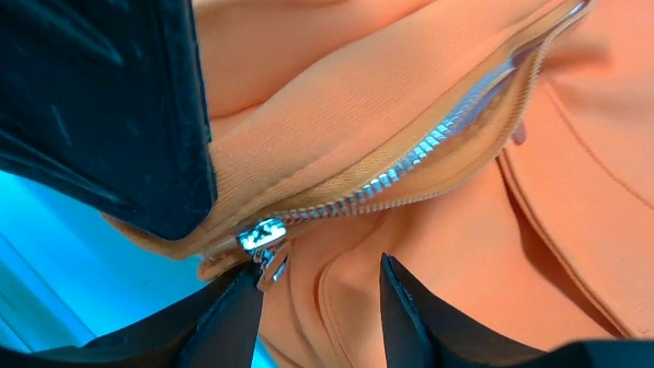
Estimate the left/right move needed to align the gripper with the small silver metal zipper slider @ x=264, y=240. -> left 1.2 cm
